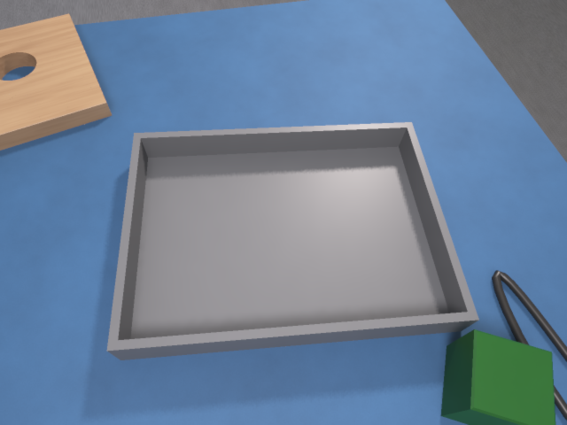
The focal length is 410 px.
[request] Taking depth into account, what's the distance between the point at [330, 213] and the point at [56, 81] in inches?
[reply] 11.1
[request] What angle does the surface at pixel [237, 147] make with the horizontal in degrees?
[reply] 90
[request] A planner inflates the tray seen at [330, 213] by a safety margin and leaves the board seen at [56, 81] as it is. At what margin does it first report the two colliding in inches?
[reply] 2.3
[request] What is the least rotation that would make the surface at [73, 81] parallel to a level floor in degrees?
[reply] 0
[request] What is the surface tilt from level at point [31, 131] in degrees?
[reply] 90
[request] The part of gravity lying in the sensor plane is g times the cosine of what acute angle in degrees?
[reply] 59
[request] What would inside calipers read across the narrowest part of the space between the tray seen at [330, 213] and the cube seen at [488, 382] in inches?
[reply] 0.4
